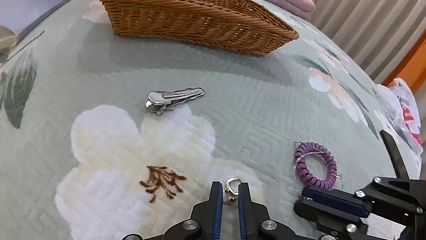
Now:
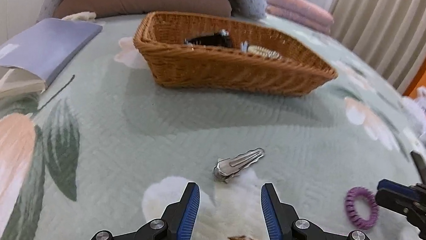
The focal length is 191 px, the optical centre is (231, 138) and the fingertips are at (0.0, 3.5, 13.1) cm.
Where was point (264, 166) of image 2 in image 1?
[202, 105]
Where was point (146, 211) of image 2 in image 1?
[74, 134]
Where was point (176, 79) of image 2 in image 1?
[130, 27]
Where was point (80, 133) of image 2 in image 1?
[37, 73]
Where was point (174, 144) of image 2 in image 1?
[116, 80]
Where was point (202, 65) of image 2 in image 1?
[155, 12]
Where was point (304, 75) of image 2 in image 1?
[262, 31]
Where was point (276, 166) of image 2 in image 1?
[215, 107]
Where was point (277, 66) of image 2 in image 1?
[232, 17]
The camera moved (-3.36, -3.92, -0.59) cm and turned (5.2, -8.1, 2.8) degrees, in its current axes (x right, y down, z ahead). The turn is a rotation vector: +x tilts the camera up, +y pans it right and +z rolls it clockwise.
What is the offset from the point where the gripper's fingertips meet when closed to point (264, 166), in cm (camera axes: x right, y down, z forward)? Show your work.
Same point in image 1: (202, 105)
Lens distortion: small
Corrected for the turn = (202, 105) rotated by (-5.2, 8.1, -2.8) degrees = (228, 124)
Shift in y = 124 - 166 = -42 px
Pixels from centre = 124 - 138 = -14 px
Depth = (focal length × move down - pixels from centre × move ahead) / shift = (191 × (-3.92) - (-14) × (-0.59)) / (-42) = (-748.72 - 8.26) / (-42) = -756.98 / (-42) = 18.0 cm
Right of the camera = (x - centre x) × depth / focal length = (264 - 231) × 18.0 / 191 = 3.1 cm
Down from the camera = (y - centre y) × depth / focal length = (166 - 138) × 18.0 / 191 = 2.6 cm
Offset = (right, down, depth) - fingertips = (3.1, 2.6, 18.0) - (0.0, 3.5, 13.1) = (3.1, -0.9, 4.9) cm
Is that point where the fingertips would close? no
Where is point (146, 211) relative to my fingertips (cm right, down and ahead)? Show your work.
Same point in image 1: (74, 134)
Lens distortion: too large to triangulate
Depth by eye ≈ 11.7 cm
Right of the camera ≈ -6.0 cm
Down from the camera ≈ 5.1 cm
Offset = (right, down, depth) - fingertips = (-6.0, 5.1, 11.7) - (0.0, 3.5, 13.1) = (-6.0, 1.6, -1.4) cm
Is that point where the fingertips would close? no
